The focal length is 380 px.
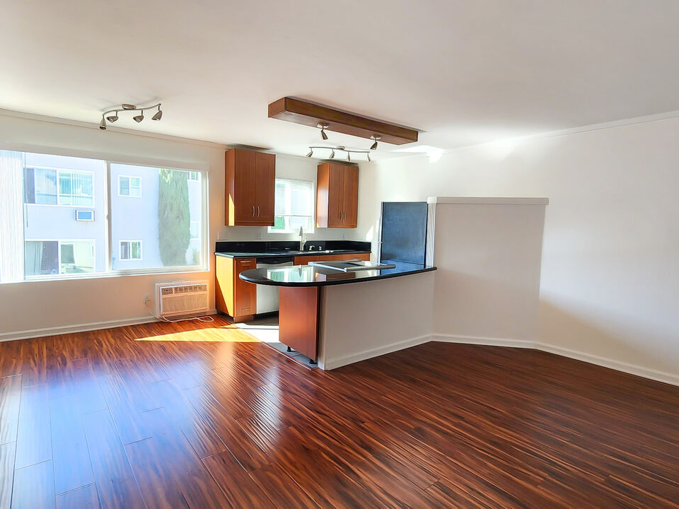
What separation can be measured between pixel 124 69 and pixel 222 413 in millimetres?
2533

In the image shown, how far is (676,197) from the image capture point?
337cm

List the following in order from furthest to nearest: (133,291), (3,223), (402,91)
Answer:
(133,291)
(3,223)
(402,91)

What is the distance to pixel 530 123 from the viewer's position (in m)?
3.82

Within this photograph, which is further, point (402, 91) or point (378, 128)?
point (378, 128)

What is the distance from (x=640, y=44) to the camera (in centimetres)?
217

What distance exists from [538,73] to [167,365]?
3767 mm

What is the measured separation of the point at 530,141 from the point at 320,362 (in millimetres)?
3358

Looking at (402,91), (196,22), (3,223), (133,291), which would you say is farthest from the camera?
(133,291)

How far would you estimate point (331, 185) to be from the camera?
6.23 meters

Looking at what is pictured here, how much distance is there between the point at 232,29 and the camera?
2097 millimetres

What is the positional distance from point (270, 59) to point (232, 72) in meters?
0.41

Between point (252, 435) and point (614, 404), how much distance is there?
8.98 feet

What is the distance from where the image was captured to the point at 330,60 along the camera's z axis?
2476 millimetres

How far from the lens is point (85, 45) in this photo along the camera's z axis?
2324mm

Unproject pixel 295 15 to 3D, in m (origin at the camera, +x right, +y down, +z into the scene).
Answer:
(-0.23, -1.23, 1.95)

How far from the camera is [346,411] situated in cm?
272

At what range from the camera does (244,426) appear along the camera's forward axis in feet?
8.10

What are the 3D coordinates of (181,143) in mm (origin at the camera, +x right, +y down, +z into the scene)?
(-2069, -1458, 4940)

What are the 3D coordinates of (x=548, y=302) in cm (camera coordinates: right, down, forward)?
(229, 52, 420)

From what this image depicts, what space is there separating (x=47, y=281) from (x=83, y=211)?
0.86m

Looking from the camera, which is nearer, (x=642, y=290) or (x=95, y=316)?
(x=642, y=290)

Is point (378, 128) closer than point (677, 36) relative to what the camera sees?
No
